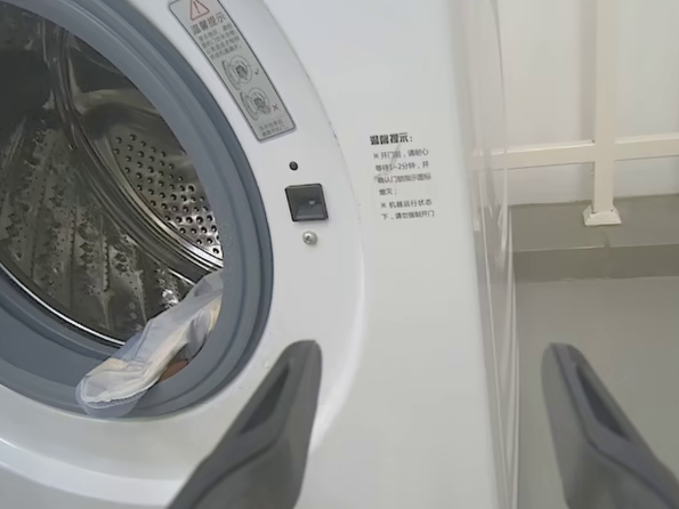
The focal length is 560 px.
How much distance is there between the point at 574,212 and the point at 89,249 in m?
0.846

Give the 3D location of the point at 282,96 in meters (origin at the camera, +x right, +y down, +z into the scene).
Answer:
(-0.028, -0.079, 0.288)

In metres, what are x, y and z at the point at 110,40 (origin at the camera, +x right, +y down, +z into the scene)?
(-0.114, -0.107, 0.296)

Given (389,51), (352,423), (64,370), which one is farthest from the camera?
(64,370)

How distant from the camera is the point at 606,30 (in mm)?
832

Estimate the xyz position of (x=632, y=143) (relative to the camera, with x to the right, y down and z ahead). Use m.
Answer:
(0.504, -0.192, 0.902)

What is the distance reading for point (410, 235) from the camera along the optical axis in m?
0.284

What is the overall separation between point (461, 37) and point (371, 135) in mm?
60

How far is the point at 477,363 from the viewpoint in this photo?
1.012 feet

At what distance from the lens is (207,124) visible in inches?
12.09

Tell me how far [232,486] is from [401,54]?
0.706 ft

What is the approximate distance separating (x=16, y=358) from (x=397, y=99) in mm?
371

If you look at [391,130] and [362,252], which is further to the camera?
[362,252]

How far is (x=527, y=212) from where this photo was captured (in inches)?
43.27

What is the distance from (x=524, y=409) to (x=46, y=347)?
55.2 centimetres

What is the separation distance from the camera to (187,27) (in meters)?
0.287

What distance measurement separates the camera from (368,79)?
25.4 cm

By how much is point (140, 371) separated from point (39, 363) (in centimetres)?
10.2

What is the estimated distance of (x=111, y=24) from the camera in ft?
0.968

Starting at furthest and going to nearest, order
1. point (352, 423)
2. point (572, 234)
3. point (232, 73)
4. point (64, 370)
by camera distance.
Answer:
point (572, 234) > point (64, 370) > point (352, 423) > point (232, 73)

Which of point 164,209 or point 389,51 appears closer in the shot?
point 389,51

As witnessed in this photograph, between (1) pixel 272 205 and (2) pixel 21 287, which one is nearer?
(1) pixel 272 205

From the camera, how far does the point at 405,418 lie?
34.3 cm
